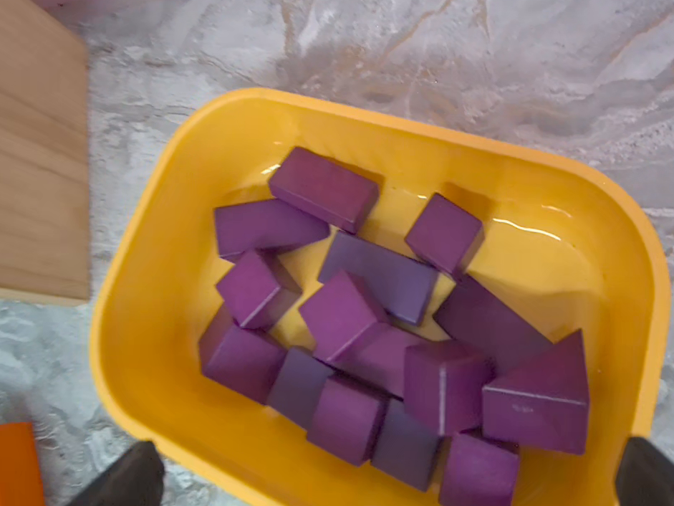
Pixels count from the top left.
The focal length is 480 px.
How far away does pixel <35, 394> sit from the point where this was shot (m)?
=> About 0.342 meters.
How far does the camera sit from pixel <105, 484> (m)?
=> About 0.091 meters.
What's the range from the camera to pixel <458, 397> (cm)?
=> About 21.9 centimeters.
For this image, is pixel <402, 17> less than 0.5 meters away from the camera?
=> Yes.
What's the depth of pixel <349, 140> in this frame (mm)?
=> About 257 millimeters.
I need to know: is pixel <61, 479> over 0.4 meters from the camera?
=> No.
